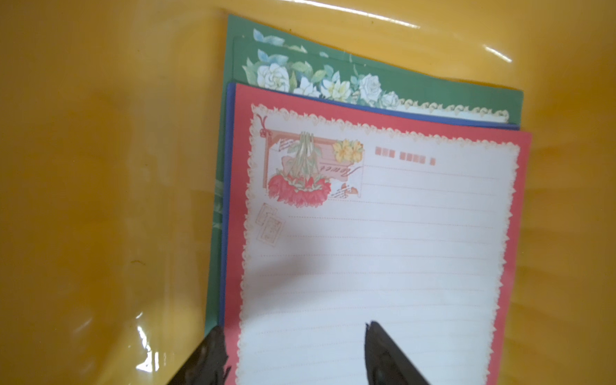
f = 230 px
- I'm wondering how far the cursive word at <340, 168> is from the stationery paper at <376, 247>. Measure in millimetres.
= 44
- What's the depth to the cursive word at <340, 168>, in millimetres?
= 119
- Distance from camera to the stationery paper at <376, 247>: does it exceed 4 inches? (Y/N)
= Y
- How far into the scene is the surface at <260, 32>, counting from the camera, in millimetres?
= 105
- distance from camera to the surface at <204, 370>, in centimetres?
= 6.7
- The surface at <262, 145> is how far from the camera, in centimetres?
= 10.8
